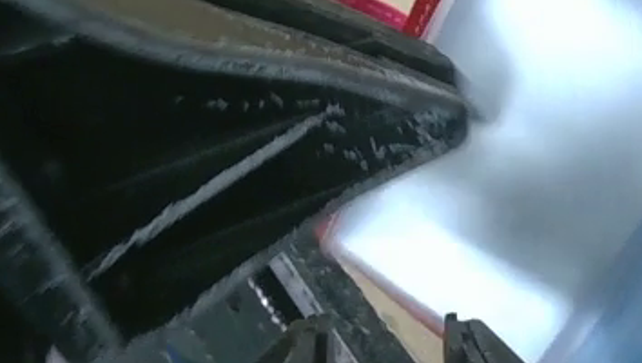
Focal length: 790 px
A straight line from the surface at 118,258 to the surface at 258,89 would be 3.7 centimeters long.
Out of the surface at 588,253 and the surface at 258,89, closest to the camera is the surface at 258,89.
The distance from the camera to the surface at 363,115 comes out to 14.3 centimeters.
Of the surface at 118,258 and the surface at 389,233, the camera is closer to the surface at 118,258.
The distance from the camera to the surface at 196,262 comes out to 14.8 centimeters.
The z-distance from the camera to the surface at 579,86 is 16.6 centimeters.
